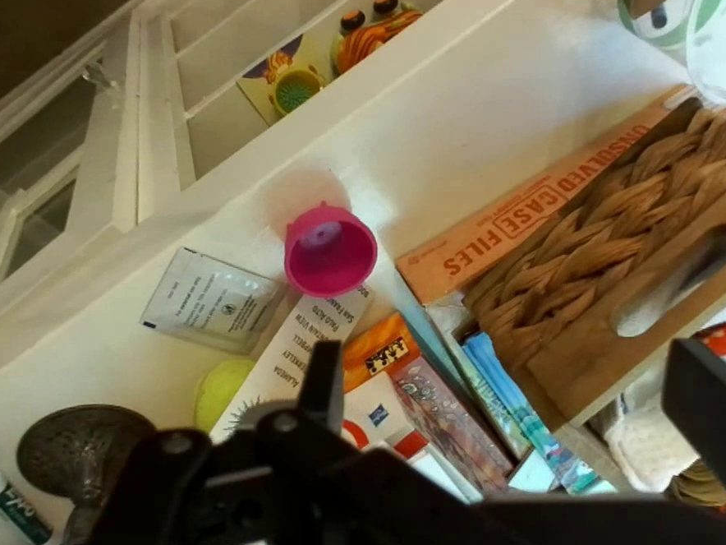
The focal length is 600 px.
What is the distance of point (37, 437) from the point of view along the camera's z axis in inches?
16.74

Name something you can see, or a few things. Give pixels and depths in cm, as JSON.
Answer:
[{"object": "pink cup", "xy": [330, 256], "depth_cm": 40.4}]

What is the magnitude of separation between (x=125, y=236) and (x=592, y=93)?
332mm

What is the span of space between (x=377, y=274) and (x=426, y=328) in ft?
0.22

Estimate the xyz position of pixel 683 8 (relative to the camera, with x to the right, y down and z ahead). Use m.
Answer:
(0.182, -0.149, 0.334)

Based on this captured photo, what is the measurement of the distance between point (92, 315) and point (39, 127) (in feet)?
2.62

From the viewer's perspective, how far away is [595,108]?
406mm

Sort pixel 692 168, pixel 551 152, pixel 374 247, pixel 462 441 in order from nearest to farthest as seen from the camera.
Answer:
pixel 692 168 → pixel 374 247 → pixel 551 152 → pixel 462 441

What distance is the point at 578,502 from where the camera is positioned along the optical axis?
9.4 centimetres

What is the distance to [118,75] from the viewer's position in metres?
0.84

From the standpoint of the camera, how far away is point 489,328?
356 mm

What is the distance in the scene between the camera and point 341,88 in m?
0.40

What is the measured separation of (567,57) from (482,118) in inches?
2.56

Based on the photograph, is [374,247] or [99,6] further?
[99,6]

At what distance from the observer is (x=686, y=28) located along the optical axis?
0.34 metres

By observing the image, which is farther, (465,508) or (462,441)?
(462,441)

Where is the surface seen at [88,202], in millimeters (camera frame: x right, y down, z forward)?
(-241, -61, 546)

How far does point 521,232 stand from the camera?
389 millimetres
